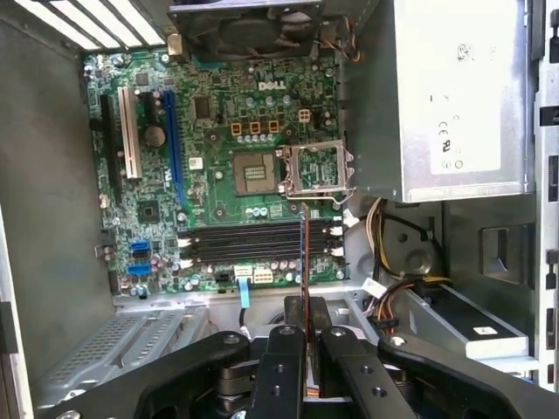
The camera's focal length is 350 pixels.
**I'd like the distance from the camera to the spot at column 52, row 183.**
11.1in.

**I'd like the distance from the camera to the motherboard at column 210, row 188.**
13.7in.

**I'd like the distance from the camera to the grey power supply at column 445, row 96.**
8.0in.

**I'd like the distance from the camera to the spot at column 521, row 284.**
8.5in.

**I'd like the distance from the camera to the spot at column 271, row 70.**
13.3in.

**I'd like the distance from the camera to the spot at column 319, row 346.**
4.6in.

